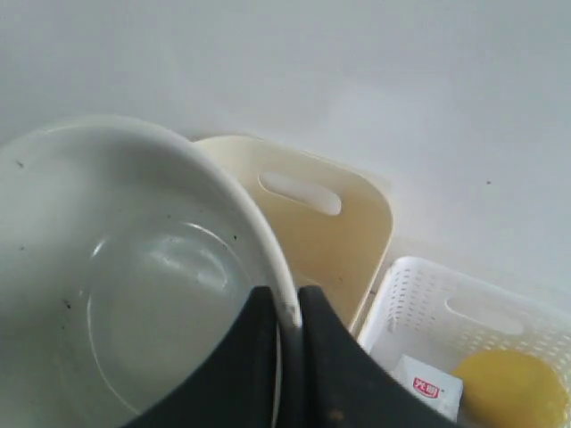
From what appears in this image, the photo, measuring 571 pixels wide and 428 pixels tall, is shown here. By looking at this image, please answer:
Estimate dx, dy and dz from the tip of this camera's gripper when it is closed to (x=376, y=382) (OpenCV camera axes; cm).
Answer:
(1.4, -0.3, -4.7)

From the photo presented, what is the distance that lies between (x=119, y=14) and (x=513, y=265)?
13.46 inches

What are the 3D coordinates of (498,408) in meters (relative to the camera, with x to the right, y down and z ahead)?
(0.144, 0.142, 0.297)

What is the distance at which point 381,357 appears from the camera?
35.9cm

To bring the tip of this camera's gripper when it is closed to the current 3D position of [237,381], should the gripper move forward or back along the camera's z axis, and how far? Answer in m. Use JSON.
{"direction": "back", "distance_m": 0.047}

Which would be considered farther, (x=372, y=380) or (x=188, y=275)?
(x=188, y=275)

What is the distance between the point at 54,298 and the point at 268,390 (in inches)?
4.57

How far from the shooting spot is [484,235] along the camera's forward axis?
1.017 feet

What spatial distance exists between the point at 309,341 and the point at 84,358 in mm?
109

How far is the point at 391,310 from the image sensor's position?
1.192 ft

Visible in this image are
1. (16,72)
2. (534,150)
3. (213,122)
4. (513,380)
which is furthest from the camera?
(16,72)

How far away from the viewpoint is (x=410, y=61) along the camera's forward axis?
0.253 metres

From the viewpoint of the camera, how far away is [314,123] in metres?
0.317

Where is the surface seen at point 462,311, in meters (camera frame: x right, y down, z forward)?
(0.137, 0.088, 0.339)

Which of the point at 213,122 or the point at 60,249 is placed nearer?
the point at 60,249

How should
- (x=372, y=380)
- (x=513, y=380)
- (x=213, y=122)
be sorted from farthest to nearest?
(x=213, y=122) → (x=513, y=380) → (x=372, y=380)

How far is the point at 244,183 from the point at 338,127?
110 mm

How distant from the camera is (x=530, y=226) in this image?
0.289 m

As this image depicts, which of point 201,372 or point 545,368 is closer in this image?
point 201,372

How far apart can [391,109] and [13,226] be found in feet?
0.709

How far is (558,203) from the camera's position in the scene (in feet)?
0.881

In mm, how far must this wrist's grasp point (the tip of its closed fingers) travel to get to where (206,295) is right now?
49

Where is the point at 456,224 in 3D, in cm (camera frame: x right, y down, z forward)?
(12.3, 2.0, 31.5)

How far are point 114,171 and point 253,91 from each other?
0.620 ft

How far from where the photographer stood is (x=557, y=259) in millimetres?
295

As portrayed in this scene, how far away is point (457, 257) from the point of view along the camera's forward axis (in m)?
0.336

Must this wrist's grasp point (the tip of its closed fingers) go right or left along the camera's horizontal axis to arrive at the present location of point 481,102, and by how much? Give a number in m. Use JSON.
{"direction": "right", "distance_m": 0.110}
